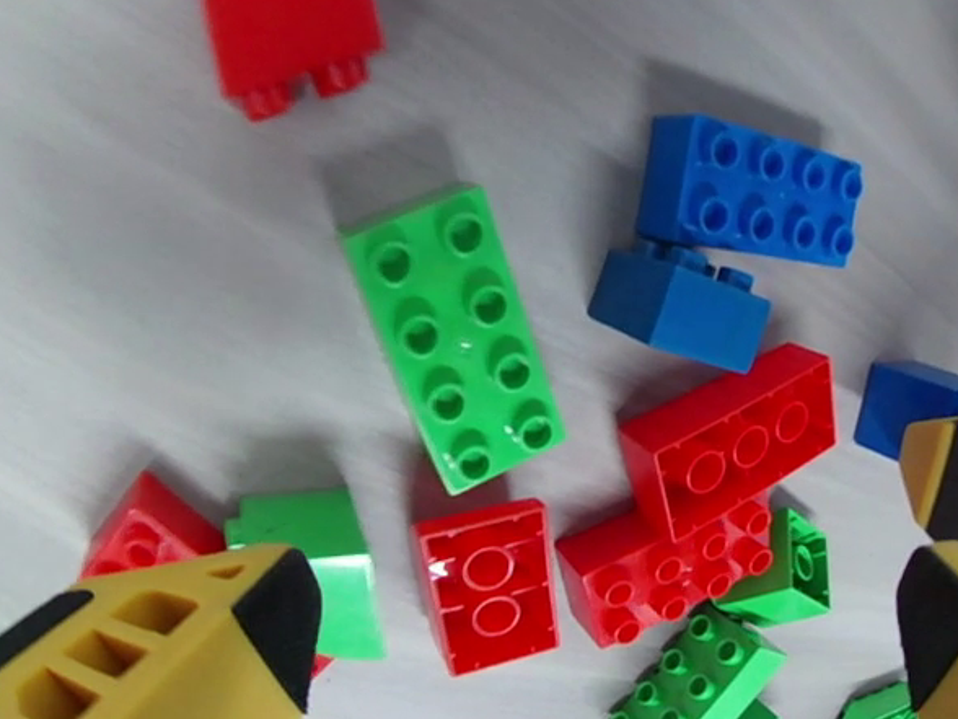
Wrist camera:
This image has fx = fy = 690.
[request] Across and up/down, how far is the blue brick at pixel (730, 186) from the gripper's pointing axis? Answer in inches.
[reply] right 1.4 inches, up 1.0 inches
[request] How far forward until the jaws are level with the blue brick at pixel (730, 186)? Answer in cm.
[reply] 10.5 centimeters
